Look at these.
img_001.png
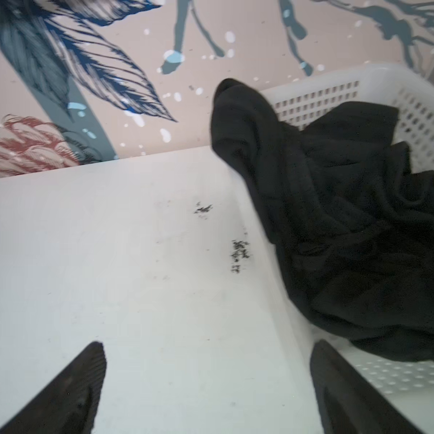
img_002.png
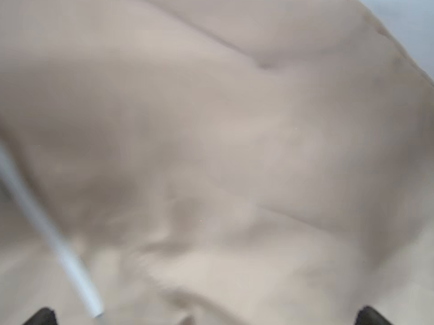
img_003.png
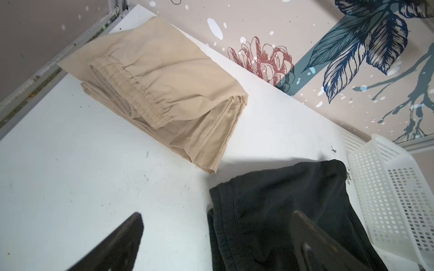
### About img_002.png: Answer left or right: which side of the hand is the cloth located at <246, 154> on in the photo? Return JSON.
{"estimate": "right"}

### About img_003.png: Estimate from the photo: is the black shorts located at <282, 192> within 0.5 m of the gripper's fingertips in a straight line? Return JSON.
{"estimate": true}

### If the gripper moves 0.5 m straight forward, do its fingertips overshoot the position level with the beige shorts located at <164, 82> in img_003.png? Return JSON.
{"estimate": true}

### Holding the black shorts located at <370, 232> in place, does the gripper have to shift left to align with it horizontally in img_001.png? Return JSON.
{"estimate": false}

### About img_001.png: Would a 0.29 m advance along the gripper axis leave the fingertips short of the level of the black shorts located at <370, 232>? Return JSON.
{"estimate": false}

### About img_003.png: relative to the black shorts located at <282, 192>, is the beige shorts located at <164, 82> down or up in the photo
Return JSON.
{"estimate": "up"}

